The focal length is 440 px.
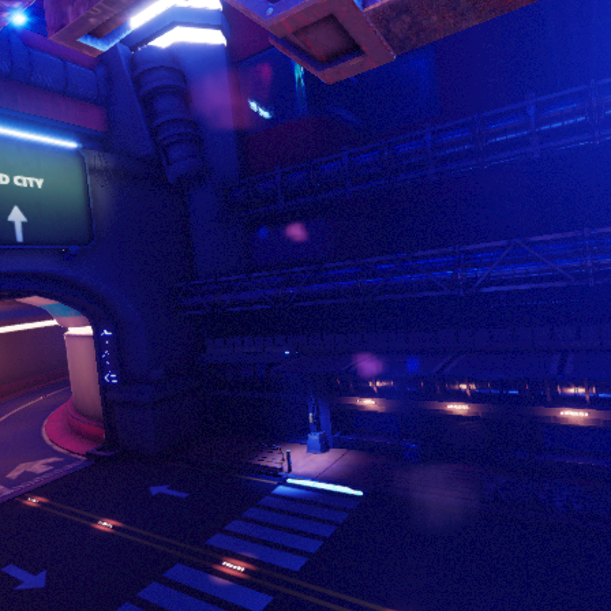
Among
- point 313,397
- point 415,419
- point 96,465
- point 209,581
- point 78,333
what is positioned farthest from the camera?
point 78,333

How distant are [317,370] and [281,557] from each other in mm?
7572

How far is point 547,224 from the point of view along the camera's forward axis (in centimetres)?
3440

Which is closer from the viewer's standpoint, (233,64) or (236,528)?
(236,528)

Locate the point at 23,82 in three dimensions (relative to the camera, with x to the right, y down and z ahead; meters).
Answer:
(-15.75, -12.56, 24.91)

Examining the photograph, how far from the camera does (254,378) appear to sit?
28598 millimetres

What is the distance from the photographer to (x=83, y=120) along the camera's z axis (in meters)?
27.7

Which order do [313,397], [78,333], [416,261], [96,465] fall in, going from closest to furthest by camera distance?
[416,261] < [313,397] < [96,465] < [78,333]

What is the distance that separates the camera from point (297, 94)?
29.5m

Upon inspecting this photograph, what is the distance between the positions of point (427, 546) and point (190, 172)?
75.5 ft

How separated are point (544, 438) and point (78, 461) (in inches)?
1094

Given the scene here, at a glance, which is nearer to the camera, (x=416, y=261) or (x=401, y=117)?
(x=416, y=261)

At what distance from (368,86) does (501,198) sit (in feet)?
46.6

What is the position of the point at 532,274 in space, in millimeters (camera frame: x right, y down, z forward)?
(9465, -1284, 17615)

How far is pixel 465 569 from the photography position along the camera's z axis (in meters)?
14.5

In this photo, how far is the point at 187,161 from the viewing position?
2643 cm

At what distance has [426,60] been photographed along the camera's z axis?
31.8 metres

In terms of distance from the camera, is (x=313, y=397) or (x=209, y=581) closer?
(x=209, y=581)

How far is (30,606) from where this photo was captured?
51.9 feet

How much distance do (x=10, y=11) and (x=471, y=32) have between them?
36.1 m

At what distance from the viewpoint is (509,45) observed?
32302 millimetres

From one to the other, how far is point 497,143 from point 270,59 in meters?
17.7

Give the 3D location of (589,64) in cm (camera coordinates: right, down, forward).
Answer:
(2207, -1865, 3200)
